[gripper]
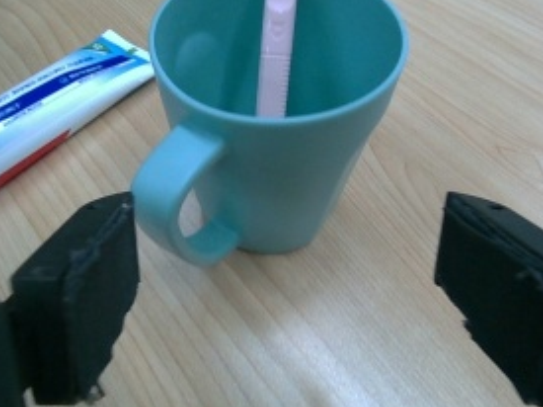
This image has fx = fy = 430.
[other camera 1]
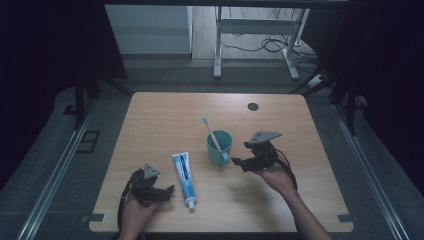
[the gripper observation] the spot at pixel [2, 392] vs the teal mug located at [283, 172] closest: the spot at pixel [2, 392]
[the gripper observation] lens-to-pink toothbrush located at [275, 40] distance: 0.17m
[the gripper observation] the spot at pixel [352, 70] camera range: 0.18m
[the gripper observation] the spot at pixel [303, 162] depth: 0.14m
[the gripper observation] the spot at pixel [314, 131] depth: 0.13m
